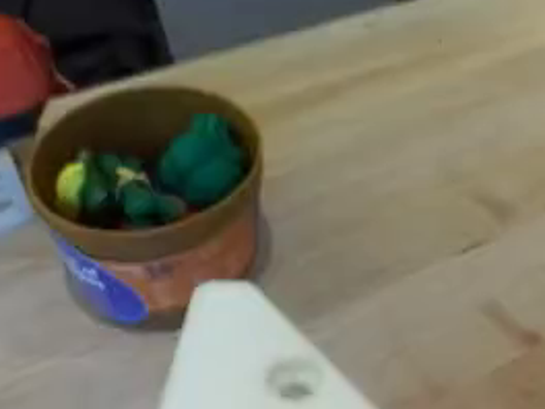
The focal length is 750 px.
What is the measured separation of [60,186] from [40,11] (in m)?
1.169

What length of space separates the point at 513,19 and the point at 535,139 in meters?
0.192

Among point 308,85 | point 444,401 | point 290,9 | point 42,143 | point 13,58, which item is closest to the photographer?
point 444,401

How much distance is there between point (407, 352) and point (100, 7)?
4.083 ft

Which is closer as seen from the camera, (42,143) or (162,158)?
(42,143)

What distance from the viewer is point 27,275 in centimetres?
54.2

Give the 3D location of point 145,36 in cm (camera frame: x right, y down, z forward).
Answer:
(-24.2, -33.0, 152.5)

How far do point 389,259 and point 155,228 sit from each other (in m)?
0.171

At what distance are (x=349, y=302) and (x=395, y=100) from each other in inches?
9.16

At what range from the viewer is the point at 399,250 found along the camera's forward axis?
0.537 m

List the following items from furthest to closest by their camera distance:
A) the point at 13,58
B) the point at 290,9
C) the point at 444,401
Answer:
the point at 290,9 > the point at 13,58 > the point at 444,401

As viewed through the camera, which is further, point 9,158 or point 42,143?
point 9,158

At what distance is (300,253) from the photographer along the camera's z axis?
541 millimetres

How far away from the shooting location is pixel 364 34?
29.11 inches

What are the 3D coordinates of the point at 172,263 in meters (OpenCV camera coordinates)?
(-0.056, 0.034, 0.448)

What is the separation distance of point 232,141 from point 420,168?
171 mm

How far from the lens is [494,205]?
56.4 centimetres

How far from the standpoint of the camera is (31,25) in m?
1.503

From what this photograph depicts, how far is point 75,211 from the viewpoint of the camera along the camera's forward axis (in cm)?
46.0

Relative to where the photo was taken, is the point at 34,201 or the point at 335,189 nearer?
the point at 34,201

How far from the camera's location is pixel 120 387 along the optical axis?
1.552 ft

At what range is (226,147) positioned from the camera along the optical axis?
495mm

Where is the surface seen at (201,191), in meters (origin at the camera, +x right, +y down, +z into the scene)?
(-0.043, -0.008, 0.480)
